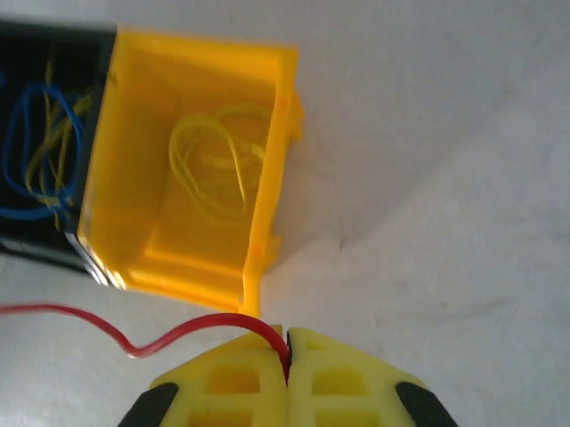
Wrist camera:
**Question:** I want to know how far the yellow bin is from the camera. A rough figure will do.
**Answer:** 11 in

**Question:** Tell me the actual length of the yellow bin. A rough figure will do.
**Answer:** 7 in

**Question:** The yellow bin — how wide is it in reality? A rough figure will do.
**Answer:** 5 in

